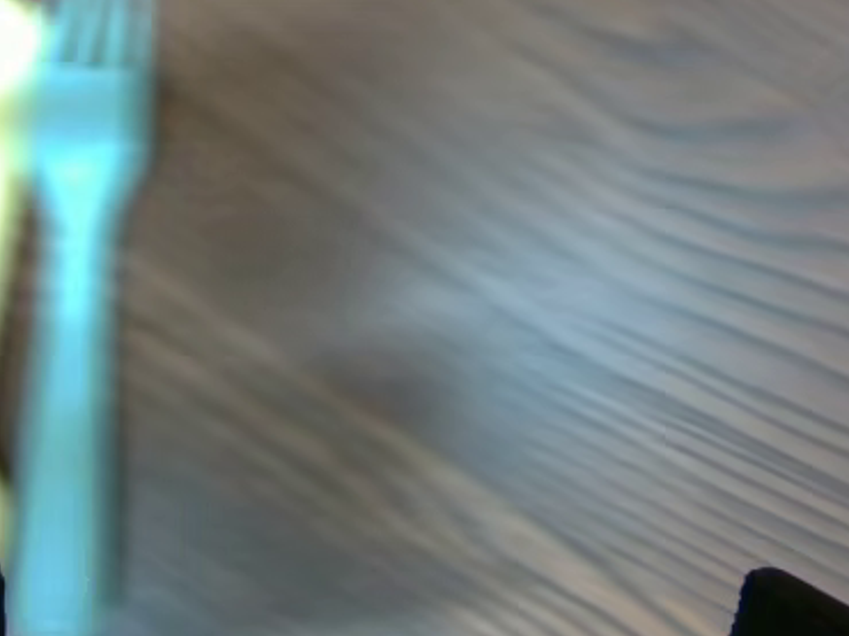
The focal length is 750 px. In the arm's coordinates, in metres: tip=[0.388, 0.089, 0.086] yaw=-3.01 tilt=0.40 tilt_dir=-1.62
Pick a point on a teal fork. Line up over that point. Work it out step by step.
Teal fork: at (92, 79)
Going straight down, the gripper lands at: (340, 443)
Error right in the image ≈ -0.057 m
Error up in the image ≈ 0.085 m
Image right, in the arm's axes = (cos(yaw), sin(yaw)) = (cos(-3.01), sin(-3.01)) = (-0.991, -0.131)
Image up, in the arm's axes = (-sin(yaw), cos(yaw)) = (0.131, -0.991)
Move = error right · image right + error up · image up = -0.057 · (-0.991, -0.131) + 0.085 · (0.131, -0.991) = (0.068, -0.077) m
Target = tip + move = (0.388, 0.089) + (0.068, -0.077) = (0.456, 0.012) m
Length of the move = √(0.068² + (-0.077)²) = 0.103 m
Lined up already (within 0.02 m)? 0.103 ≥ 0.02, so no
